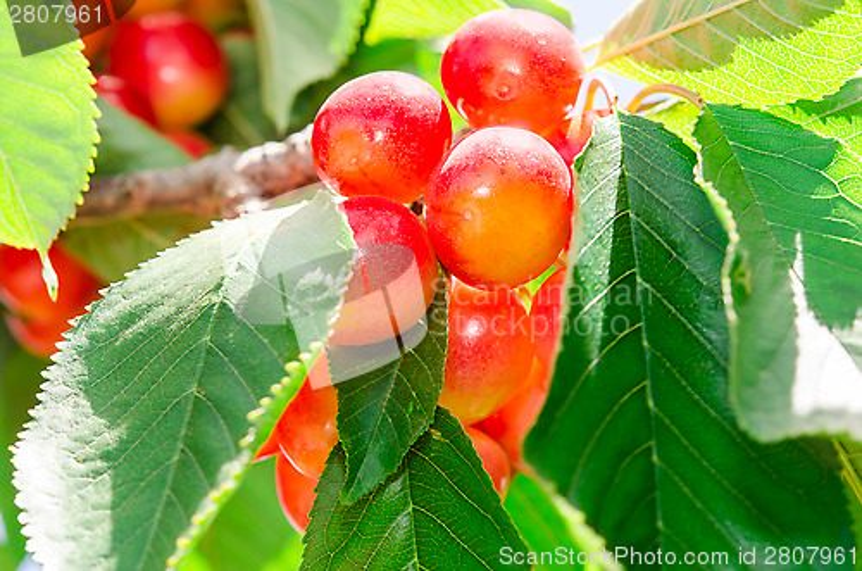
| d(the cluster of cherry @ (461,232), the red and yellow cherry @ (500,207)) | 0.6 cm |
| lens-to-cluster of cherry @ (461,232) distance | 16.4 cm |
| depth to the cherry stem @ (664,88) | 19.3 cm |
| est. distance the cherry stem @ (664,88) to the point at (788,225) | 4.3 cm |
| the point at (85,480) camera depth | 15.0 cm |
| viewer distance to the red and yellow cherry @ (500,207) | 16.3 cm |
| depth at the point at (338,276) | 15.7 cm |
